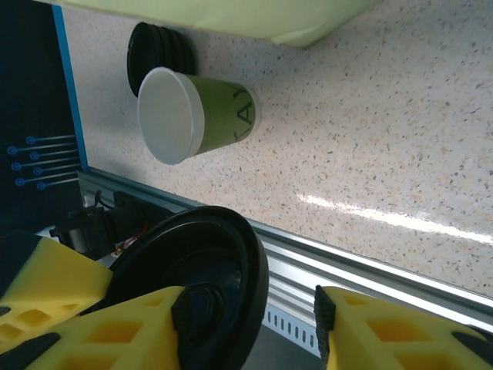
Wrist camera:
width across the cup (m) = 0.08
the cup overall length (m) = 0.12
